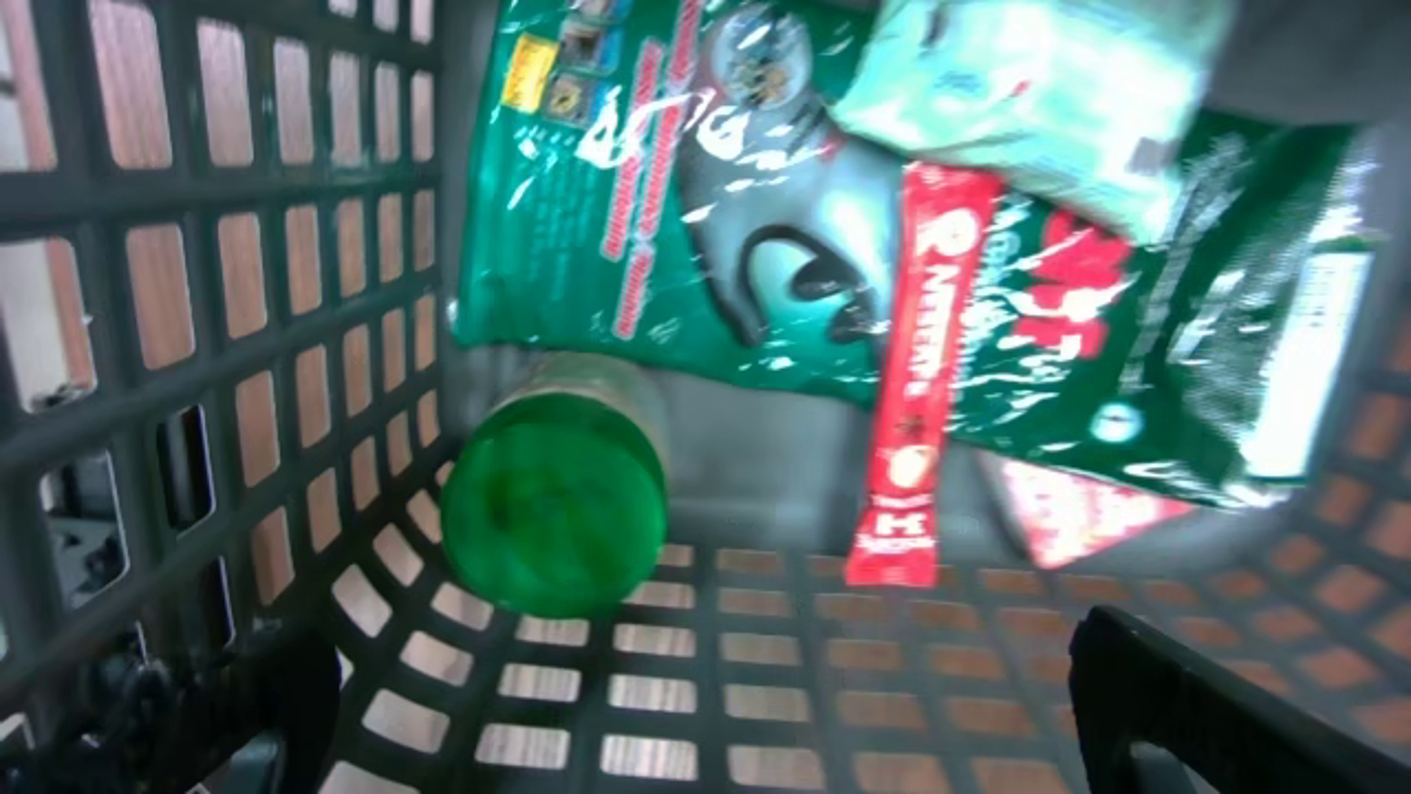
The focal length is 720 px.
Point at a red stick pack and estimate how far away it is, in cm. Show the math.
Pixel: (949, 195)
Edge pixels: (888, 582), (954, 168)
Apparent size = sqrt((954 - 888)^2 + (582 - 168)^2) = 419 px
True size: about 15.1 cm
Depth = focal length * true size / apparent size = 720 * 15.1 / 419 = 25.9 cm
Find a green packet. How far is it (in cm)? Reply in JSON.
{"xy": [684, 223], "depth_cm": 24.3}
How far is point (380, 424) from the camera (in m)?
0.22
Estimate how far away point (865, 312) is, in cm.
25.5
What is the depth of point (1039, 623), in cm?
26.6
